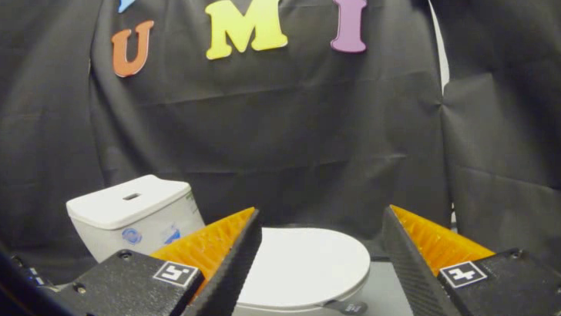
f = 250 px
Prompt: How far apart are pixel (317, 157) and pixel (288, 201) in real space, point to point? A rough figure will do.
Response: Around 12 inches.

Prompt: What's the depth of pixel (442, 216) in this frame? A rough figure will do.
Response: Around 39 inches.

Prompt: Let me know the depth of pixel (326, 45). A rough figure will do.
Response: Around 37 inches.

Prompt: What's the distance from my viewpoint to pixel (288, 201)? A rough figure will do.
Response: Around 49 inches.

